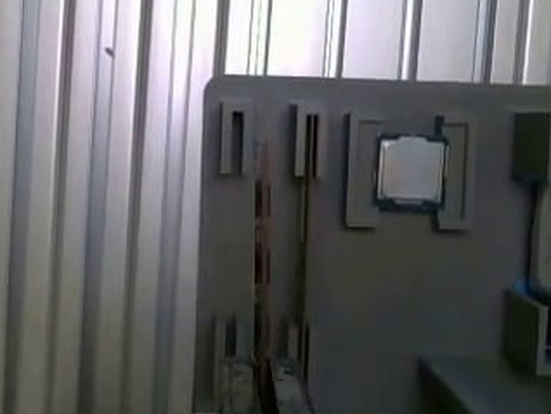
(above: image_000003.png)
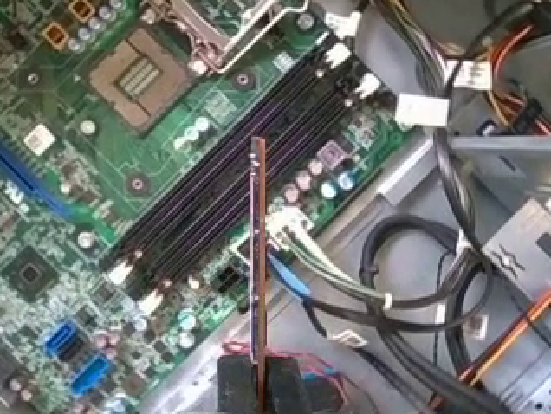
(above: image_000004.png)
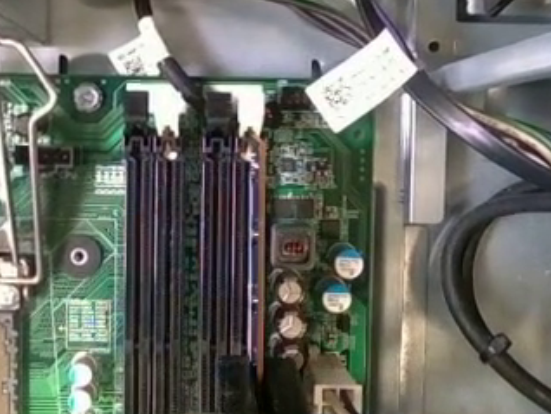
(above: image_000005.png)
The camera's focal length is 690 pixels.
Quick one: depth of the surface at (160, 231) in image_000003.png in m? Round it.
Roughly 0.35 m from the viewpoint.
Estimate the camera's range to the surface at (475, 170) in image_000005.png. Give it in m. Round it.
Roughly 0.21 m from the viewpoint.
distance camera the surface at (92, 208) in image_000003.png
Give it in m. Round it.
About 0.35 m.
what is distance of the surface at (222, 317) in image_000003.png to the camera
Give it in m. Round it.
It's about 0.36 m away.
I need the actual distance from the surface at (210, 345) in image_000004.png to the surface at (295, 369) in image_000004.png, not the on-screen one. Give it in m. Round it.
About 0.21 m.
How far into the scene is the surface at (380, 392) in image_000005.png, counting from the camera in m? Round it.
0.21 m from the camera.
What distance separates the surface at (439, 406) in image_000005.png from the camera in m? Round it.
Roughly 0.22 m.
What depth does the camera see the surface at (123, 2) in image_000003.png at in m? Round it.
About 0.34 m.
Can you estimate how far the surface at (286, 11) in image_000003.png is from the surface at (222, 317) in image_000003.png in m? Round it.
Around 0.16 m, point to point.
